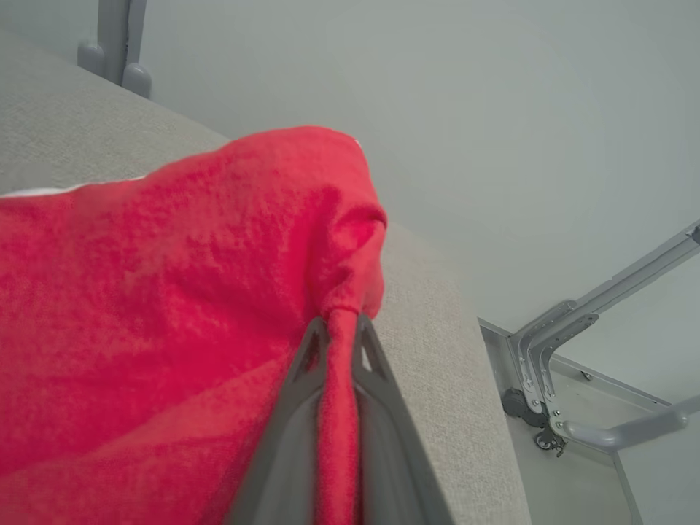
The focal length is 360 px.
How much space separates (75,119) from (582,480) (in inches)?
40.84

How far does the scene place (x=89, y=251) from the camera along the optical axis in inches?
4.98

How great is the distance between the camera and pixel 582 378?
99.0 centimetres

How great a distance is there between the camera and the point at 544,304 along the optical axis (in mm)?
789

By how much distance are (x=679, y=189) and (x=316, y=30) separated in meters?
0.624

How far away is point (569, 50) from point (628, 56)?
3.11 inches

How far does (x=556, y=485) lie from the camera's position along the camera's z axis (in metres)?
0.712

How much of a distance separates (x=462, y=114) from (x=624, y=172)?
11.17 inches

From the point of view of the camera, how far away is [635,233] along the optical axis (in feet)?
2.170

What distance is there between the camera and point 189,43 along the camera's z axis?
0.518 meters

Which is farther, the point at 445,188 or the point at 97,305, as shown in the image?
the point at 445,188

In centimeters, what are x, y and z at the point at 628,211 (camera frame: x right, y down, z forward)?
(47.8, -8.6, 63.7)

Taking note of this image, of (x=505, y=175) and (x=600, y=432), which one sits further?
(x=600, y=432)

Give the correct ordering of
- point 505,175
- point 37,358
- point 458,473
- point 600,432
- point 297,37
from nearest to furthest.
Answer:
point 37,358
point 458,473
point 297,37
point 505,175
point 600,432

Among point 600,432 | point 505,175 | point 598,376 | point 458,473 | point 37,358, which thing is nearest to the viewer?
point 37,358

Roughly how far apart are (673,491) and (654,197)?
550 millimetres

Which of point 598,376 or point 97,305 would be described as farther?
point 598,376

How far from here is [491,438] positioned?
244 mm

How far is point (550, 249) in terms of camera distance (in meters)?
0.696

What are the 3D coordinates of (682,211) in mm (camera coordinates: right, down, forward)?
(566, -87, 630)

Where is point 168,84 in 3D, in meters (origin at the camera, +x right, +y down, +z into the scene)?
(-0.280, -0.273, 0.554)

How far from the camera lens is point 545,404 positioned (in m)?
0.806

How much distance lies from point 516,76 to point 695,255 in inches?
19.85
